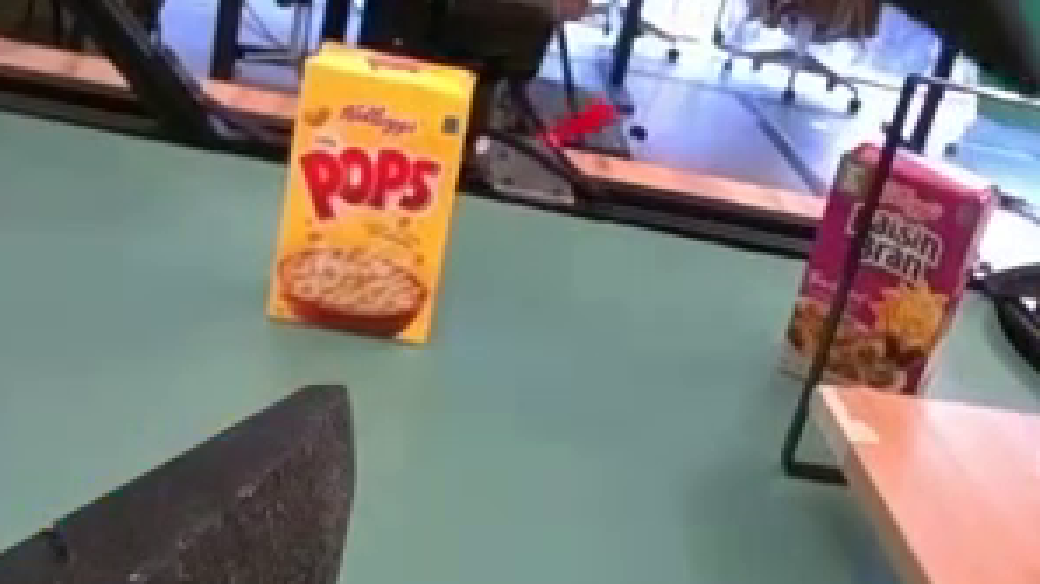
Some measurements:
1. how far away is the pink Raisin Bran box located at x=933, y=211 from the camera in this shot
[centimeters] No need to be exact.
58
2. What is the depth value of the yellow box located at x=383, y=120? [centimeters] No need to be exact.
55
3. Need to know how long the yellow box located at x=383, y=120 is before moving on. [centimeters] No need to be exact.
14
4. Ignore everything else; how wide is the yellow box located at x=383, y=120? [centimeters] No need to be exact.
8
